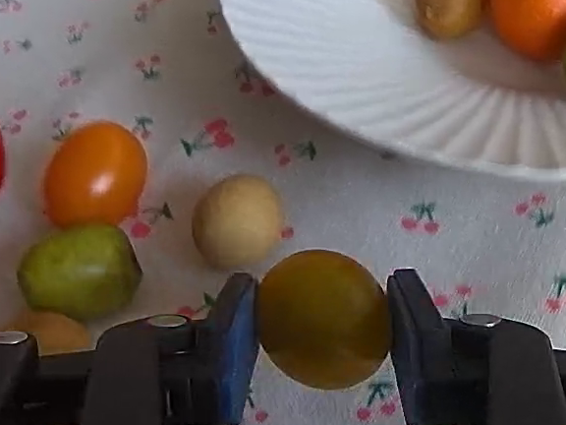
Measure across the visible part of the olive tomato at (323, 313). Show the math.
Physical size ~ 2.6 cm
Edge pixels: (323, 250), (323, 390)
Size in the image = 390 - 250 = 140 px
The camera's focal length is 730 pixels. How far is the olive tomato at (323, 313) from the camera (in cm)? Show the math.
Distance from the camera = focal length * physical size / size in the image = 730 * 2.6 / 140 = 13.6 cm
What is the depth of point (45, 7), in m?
0.326
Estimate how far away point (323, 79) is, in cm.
21.6
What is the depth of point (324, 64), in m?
0.227
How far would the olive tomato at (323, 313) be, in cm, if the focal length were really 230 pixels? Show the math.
Distance from the camera = focal length * physical size / size in the image = 230 * 2.6 / 140 = 4.3 cm
